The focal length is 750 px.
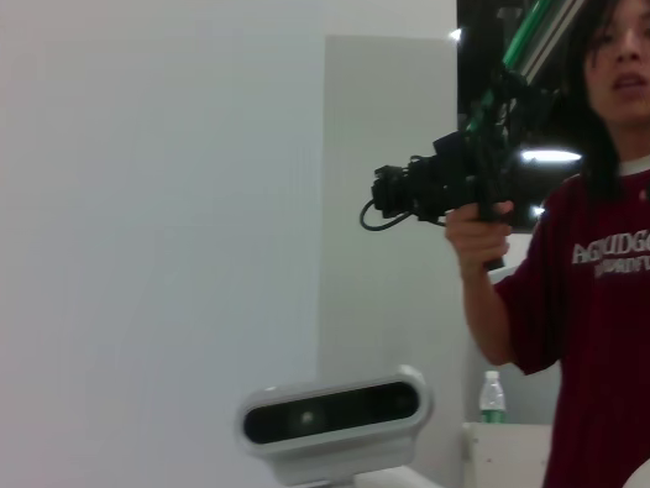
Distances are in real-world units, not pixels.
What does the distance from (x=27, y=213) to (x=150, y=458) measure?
301mm

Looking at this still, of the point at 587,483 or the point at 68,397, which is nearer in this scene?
the point at 68,397

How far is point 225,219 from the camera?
864mm

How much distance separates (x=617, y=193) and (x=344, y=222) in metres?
0.892

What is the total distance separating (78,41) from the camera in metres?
0.878

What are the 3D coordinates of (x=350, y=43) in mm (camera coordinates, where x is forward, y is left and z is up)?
(1988, -66, 527)

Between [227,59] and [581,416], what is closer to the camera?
[227,59]

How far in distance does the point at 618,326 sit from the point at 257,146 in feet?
1.814

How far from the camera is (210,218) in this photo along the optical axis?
862 millimetres

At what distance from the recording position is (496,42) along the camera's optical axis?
5.294 meters

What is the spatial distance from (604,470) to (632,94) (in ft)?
1.686

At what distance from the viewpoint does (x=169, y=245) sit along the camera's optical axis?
84.9 centimetres

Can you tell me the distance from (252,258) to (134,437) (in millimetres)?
232

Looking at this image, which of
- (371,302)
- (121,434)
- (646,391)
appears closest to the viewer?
(121,434)

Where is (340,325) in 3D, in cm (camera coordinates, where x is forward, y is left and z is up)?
(187.6, -3.9, -20.4)

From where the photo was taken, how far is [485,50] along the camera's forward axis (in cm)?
539.6

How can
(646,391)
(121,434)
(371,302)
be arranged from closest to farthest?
(121,434)
(646,391)
(371,302)

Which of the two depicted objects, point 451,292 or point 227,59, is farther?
point 451,292

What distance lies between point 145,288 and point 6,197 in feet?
0.597

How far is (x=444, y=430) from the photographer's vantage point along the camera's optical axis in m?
1.859

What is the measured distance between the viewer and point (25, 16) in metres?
0.874

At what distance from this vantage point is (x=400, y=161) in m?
1.940

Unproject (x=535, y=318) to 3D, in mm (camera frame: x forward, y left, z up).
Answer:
(1154, -320, -113)
